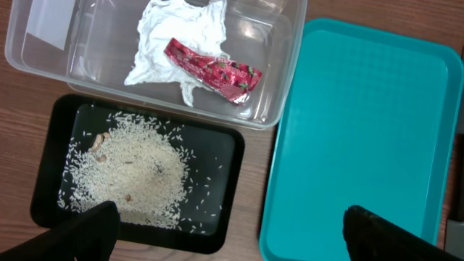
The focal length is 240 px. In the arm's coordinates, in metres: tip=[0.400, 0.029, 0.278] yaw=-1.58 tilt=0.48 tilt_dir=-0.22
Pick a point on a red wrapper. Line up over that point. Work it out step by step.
Red wrapper: at (233, 78)
Going straight down, the gripper lands at: (213, 154)
Gap right in the image ≈ 0.027 m
Gap up in the image ≈ 0.113 m
Image right, in the arm's axes = (cos(yaw), sin(yaw)) = (cos(-1.58), sin(-1.58)) = (-0.009, -1.000)
Image up, in the arm's axes = (-sin(yaw), cos(yaw)) = (1.000, -0.009)
Move = gap right × image right + gap up × image up = 0.027 × (-0.009, -1.000) + 0.113 × (1.000, -0.009) = (0.113, -0.028) m
Goal = tip + move = (0.400, 0.029) + (0.113, -0.028) = (0.513, 0.001) m
Length of the move = √(0.113² + (-0.028)²) = 0.116 m
Lined up before the move (within 0.02 m)? 0.116 ≥ 0.02, so no
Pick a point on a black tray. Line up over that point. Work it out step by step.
Black tray: at (216, 142)
Going straight down, the gripper lands at: (213, 154)
Gap right in the image ≈ 0.005 m
Gap up in the image ≈ 0.020 m
Image right, in the arm's axes = (cos(yaw), sin(yaw)) = (cos(-1.58), sin(-1.58)) = (-0.009, -1.000)
Image up, in the arm's axes = (-sin(yaw), cos(yaw)) = (1.000, -0.009)
Move = gap right × image right + gap up × image up = 0.005 × (-0.009, -1.000) + 0.020 × (1.000, -0.009) = (0.020, -0.005) m
Goal = tip + move = (0.400, 0.029) + (0.020, -0.005) = (0.420, 0.024) m
Length of the move = √(0.020² + (-0.005)²) = 0.021 m
Lined up before the move (within 0.02 m)? 0.021 ≥ 0.02, so no
